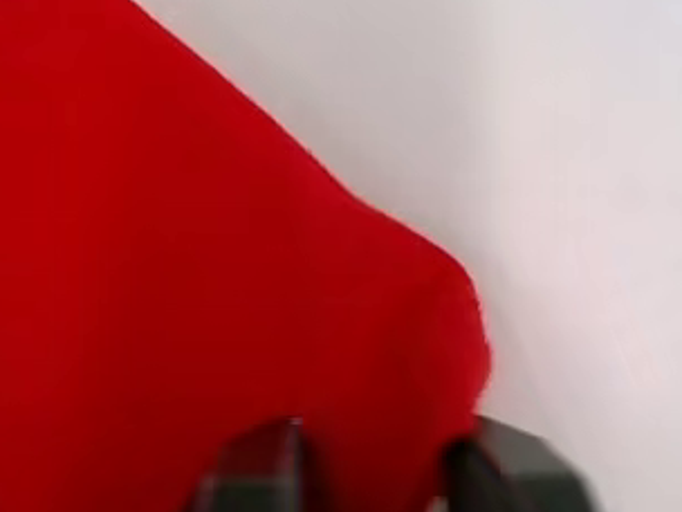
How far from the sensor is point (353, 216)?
0.371 feet

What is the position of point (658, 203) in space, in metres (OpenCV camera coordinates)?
(0.042, -0.007, 0.118)

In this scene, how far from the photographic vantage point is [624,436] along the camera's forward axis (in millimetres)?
103

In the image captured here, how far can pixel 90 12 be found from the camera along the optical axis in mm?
127

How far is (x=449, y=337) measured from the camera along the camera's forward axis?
10.1 centimetres

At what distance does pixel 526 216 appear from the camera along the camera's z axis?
0.12m

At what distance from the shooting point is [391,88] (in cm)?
12.9

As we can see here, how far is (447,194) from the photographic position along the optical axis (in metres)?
0.12

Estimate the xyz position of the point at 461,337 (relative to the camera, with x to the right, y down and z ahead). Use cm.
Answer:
(1.4, 1.0, 10.2)

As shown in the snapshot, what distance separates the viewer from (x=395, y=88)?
12.9 centimetres

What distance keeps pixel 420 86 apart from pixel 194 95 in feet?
0.11

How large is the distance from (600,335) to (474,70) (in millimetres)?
44

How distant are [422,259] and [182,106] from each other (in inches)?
1.52

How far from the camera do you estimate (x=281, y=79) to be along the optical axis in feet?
0.43

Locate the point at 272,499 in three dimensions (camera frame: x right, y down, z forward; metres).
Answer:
(-0.006, 0.020, 0.071)

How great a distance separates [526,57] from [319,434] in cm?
6.6

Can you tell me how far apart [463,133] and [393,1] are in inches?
1.03
